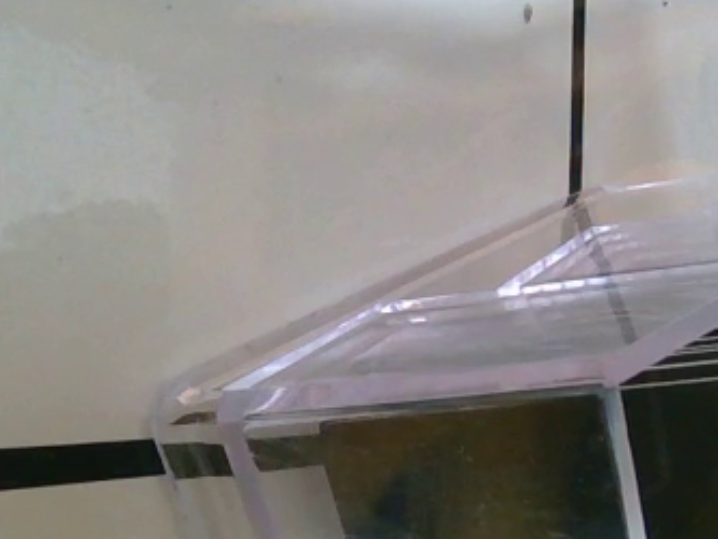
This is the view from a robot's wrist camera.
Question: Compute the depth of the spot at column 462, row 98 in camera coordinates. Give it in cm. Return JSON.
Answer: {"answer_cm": 12.9}

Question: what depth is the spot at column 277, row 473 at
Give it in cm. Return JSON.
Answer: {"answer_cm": 9.5}

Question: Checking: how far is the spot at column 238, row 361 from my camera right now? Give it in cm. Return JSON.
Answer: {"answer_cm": 10.0}

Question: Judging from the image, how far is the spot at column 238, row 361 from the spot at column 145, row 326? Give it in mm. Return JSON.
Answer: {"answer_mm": 12}

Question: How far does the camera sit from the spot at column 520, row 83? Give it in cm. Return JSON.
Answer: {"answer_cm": 13.9}

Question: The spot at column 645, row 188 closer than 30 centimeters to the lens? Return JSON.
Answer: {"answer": true}

